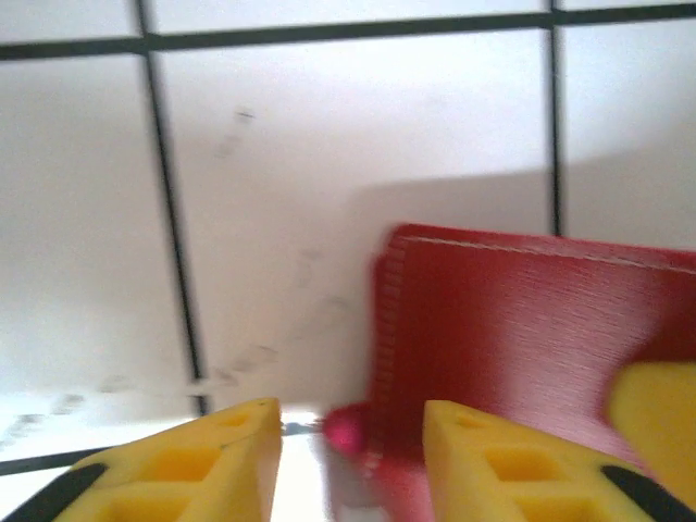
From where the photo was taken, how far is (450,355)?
102 millimetres

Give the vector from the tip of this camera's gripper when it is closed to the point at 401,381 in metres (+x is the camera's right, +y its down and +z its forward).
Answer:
(0.012, -0.005, 0.012)

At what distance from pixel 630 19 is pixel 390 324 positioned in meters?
0.100

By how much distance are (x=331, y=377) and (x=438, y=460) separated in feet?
0.137

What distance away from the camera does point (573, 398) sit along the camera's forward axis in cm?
10.0

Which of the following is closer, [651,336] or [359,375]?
[651,336]

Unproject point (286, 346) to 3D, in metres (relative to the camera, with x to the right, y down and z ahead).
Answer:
(-0.016, 0.022, 0.113)

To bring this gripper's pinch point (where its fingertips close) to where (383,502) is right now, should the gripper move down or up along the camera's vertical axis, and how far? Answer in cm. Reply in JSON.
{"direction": "down", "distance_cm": 3.1}

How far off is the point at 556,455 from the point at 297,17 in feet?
0.345

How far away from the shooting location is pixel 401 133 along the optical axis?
0.108 m

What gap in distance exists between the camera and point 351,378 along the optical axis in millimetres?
116

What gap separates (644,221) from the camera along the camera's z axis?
11.8cm

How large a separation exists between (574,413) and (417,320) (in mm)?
43

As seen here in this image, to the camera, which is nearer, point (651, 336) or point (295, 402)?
point (651, 336)

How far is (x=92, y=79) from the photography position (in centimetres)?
9.9

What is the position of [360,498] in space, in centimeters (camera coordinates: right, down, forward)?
(0.4, 6.7, 12.1)

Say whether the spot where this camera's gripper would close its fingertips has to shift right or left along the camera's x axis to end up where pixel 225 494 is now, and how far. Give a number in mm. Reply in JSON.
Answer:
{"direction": "left", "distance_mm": 18}

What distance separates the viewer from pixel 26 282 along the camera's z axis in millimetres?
104

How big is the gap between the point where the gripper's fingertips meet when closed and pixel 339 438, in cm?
2.4

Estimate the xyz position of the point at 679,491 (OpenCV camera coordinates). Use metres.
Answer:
(0.062, 0.042, 0.079)

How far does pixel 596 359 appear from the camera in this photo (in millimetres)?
97

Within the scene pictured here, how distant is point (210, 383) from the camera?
0.369 ft

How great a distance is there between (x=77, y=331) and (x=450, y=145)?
0.105 meters

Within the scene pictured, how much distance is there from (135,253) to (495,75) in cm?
10.1
